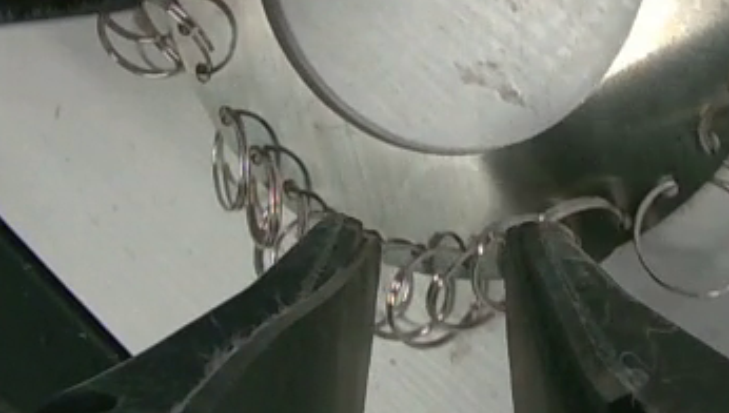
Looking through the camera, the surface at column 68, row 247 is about 26 cm away.
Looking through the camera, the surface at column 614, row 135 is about 17 cm away.
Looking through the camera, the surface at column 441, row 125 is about 19 cm away.
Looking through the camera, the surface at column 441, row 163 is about 19 cm away.
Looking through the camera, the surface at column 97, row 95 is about 24 cm away.
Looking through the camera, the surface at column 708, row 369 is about 8 cm away.
